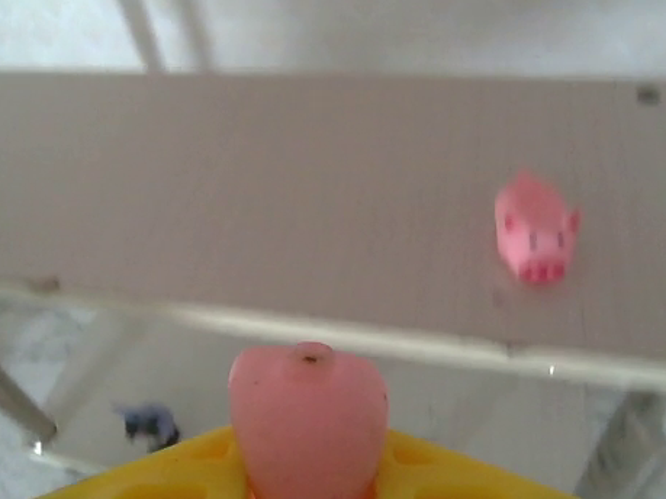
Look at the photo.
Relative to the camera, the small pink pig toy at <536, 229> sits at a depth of 9 inches.
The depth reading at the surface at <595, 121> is 12 inches.
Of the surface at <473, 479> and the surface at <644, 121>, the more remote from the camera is the surface at <644, 121>.
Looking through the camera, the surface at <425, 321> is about 9 inches away.
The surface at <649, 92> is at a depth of 13 inches.
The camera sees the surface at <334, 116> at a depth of 14 inches.
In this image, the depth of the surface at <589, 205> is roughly 11 inches.
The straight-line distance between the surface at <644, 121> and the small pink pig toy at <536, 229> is 5 inches.
